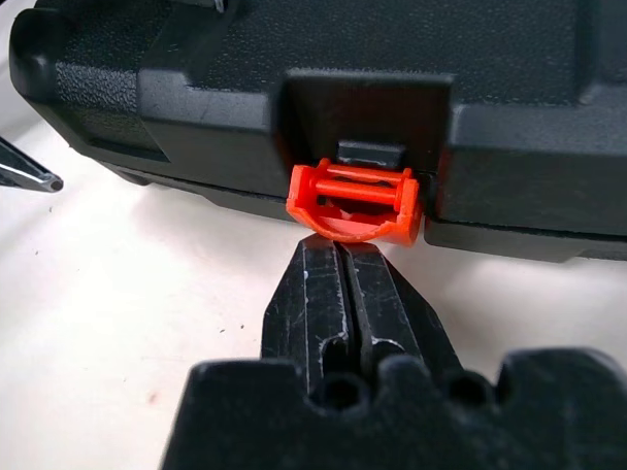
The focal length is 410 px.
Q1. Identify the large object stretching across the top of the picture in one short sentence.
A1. It is a black hard-shell carrying case.

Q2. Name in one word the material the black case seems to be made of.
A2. Plastic

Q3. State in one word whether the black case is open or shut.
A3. Shut

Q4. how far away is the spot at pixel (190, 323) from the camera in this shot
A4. 13 cm

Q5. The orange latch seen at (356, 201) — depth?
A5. 10 cm

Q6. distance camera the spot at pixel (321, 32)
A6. 9 cm

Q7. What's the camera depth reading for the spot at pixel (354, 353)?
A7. 7 cm

